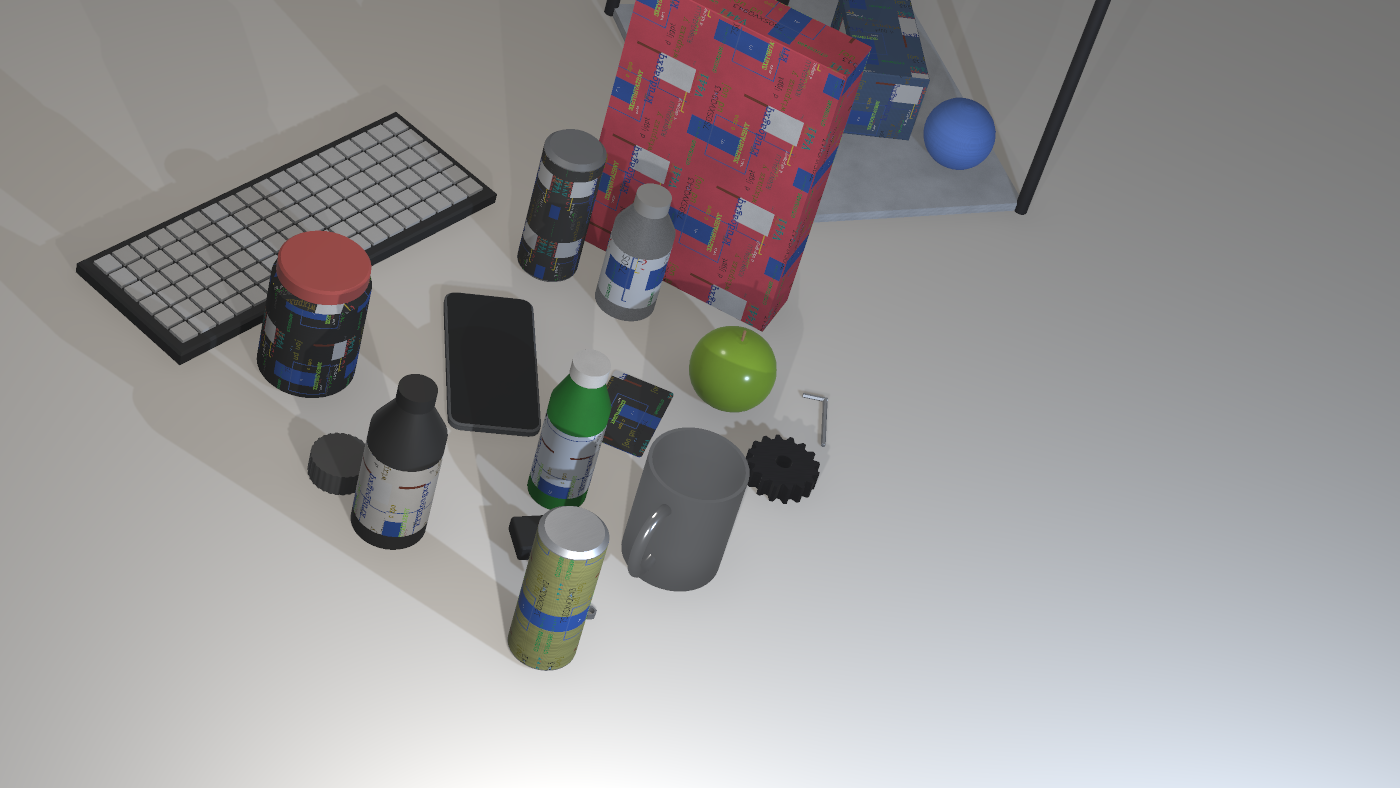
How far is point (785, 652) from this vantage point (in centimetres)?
233.1

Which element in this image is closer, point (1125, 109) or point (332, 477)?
point (332, 477)

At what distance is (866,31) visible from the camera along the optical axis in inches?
109.83

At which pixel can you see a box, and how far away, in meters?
(728, 140), 2.484 meters

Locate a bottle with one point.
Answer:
[400, 467]

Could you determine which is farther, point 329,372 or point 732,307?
point 732,307

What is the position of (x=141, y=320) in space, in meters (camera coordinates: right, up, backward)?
(-0.449, 0.059, -2.413)

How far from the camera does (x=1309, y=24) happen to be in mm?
3116

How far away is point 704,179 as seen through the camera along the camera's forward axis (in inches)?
99.20

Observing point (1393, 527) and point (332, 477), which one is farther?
point (1393, 527)

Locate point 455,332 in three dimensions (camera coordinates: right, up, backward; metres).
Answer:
(-0.203, 0.051, -2.490)

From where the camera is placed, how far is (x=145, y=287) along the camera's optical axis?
2.43 meters

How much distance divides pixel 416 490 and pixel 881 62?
28.56 inches

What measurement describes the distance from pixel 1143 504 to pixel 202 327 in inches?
31.47

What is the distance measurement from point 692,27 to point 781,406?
33.0 cm

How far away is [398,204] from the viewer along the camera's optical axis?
257.4cm

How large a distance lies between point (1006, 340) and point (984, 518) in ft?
0.74

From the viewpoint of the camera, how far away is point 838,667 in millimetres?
2332

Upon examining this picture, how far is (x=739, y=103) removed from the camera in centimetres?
245.7
